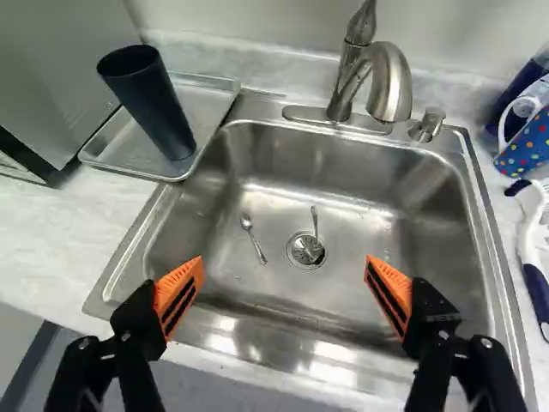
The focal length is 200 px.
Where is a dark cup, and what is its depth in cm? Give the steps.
Position in the image: (157, 113)
Endpoints: (133, 116), (171, 87)
Size in the image = √((171 − 133)² + (116 − 87)²) = 48 px
True size ≈ 7.6 cm
Distance = focal length × true size / size in the image = 200 × 7.6 / 48 = 31.7 cm
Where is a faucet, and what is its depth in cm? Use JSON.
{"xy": [380, 57], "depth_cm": 24.3}
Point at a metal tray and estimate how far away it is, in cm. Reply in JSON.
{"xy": [118, 148], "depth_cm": 43.2}
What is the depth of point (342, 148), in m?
0.49
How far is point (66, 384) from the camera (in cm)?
8.2
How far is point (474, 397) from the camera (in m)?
0.09
